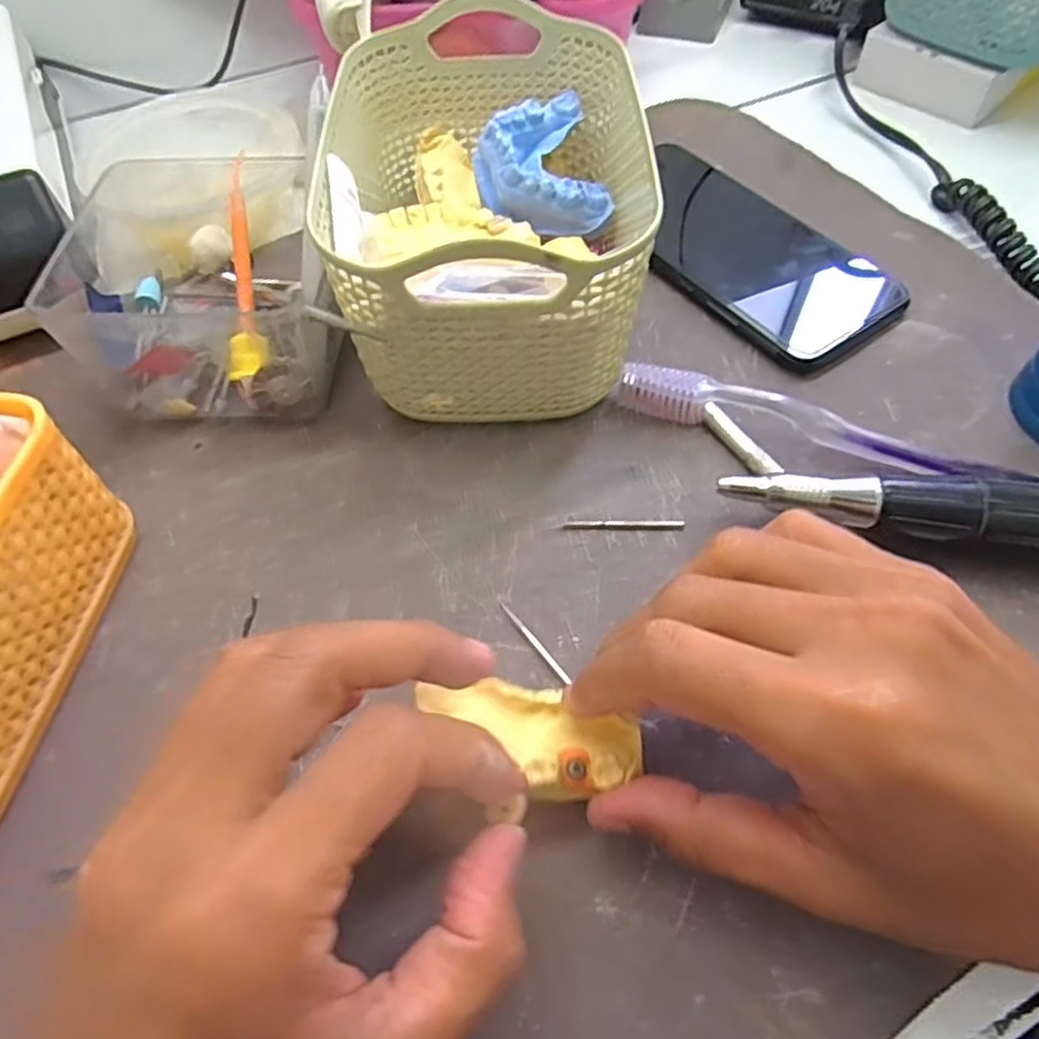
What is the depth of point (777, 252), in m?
0.332
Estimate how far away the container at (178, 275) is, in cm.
29.4
